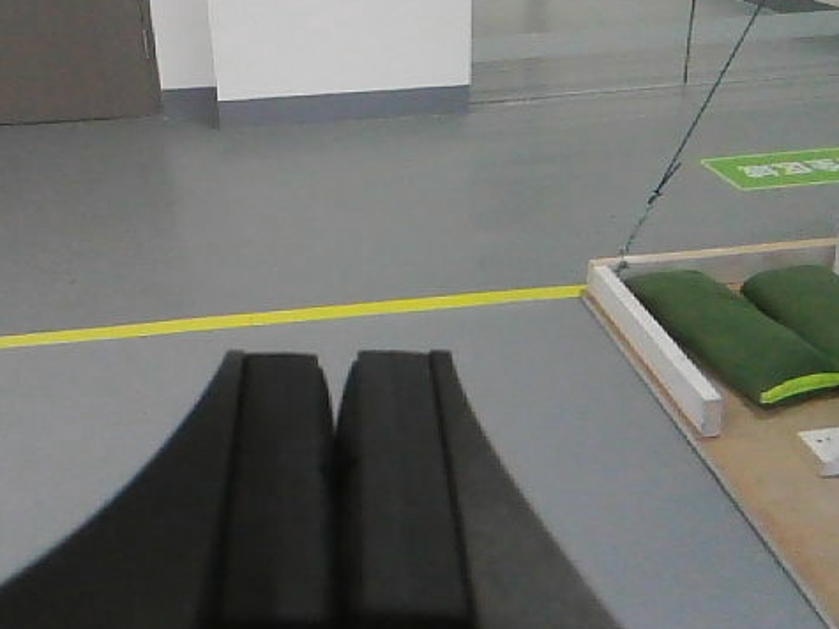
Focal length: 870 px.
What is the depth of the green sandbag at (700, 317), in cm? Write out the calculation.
Real size: about 40.3 cm
Edges: (639, 276), (812, 393)
Size in the image = sqrt((812 - 639)^2 + (393 - 276)^2) = 209 px
Distance = focal length * real size / size in the image = 870 * 40.3 / 209 = 167.8 cm
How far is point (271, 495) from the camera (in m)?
0.10
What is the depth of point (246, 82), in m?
3.14
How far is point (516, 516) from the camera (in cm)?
9.5
